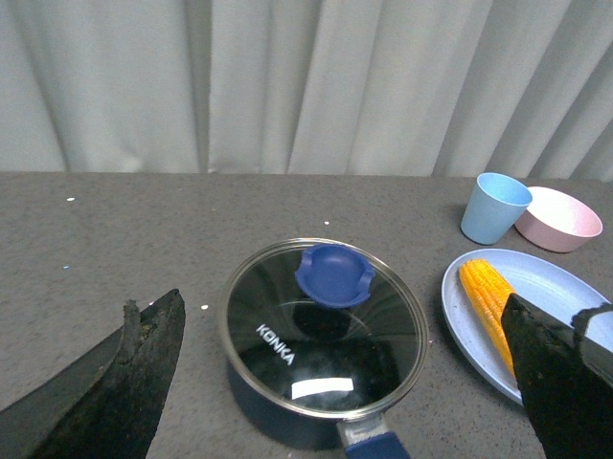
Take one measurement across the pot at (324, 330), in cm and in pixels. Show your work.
Actual size ~ 15.7 cm
Edge pixels: (219, 327), (422, 363)
Apparent size = sqrt((422 - 219)**2 + (363 - 327)**2) = 206 px
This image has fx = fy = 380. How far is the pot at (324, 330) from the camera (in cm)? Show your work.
Depth = focal length * actual size / apparent size = 380 * 15.7 / 206 = 29.0 cm
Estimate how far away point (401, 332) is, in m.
0.315
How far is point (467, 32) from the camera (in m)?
0.528
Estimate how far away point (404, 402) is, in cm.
36.0
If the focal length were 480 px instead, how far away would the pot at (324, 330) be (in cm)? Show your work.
Depth = focal length * actual size / apparent size = 480 * 15.7 / 206 = 36.6 cm
